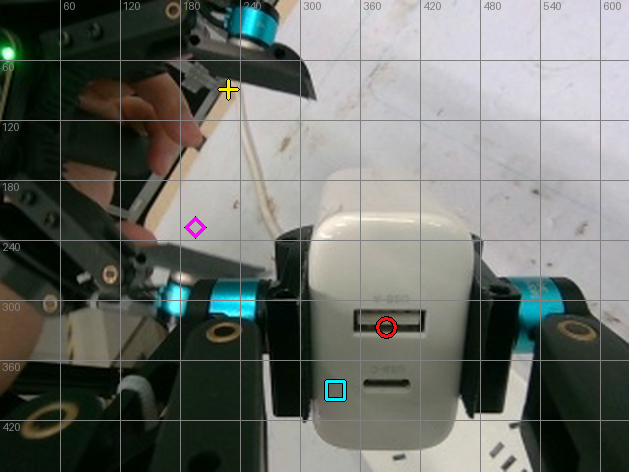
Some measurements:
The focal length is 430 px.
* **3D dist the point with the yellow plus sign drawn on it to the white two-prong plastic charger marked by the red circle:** 49.7 centimetres
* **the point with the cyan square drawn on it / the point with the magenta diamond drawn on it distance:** 40.9 centimetres
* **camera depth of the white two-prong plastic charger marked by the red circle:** 8.4 centimetres
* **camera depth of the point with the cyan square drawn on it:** 8.8 centimetres
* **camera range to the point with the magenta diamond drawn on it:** 47.2 centimetres
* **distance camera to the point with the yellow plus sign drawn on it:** 52.5 centimetres
